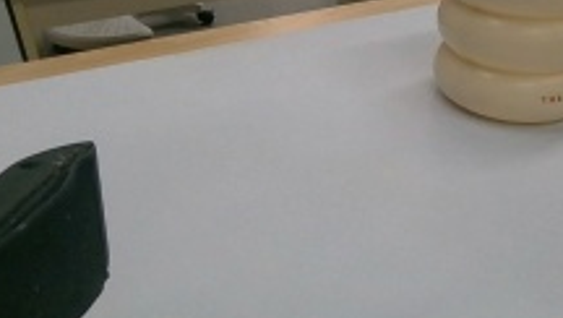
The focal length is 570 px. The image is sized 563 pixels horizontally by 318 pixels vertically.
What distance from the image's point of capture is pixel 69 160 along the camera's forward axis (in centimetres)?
8.4

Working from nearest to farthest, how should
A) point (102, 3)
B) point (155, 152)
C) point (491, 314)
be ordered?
1. point (491, 314)
2. point (155, 152)
3. point (102, 3)

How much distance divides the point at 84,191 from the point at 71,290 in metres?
0.01

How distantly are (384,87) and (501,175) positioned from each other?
0.12 metres

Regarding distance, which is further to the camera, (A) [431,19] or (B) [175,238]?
(A) [431,19]

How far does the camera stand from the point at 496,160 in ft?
0.98

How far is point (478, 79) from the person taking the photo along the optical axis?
1.059 feet

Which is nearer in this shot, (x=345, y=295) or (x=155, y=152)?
(x=345, y=295)

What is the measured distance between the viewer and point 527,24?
29.6 cm

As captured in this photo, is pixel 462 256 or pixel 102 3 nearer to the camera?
pixel 462 256

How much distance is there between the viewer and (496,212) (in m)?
0.26

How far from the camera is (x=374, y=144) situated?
318 millimetres

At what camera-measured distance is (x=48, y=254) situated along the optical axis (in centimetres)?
7.6

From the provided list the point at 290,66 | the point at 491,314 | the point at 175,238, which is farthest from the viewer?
the point at 290,66

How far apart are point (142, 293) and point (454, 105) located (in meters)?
0.22

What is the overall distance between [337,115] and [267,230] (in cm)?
11.3

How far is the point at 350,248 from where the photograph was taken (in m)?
0.25

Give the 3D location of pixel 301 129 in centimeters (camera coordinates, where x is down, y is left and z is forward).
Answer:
(-1.8, -1.2, 33.8)

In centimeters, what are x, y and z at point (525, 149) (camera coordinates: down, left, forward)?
(-0.5, -13.4, 30.5)

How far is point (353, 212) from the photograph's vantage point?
0.884 ft

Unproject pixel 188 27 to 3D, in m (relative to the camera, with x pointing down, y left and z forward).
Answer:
(-0.493, 0.342, 2.110)

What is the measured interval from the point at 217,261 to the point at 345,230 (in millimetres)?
59
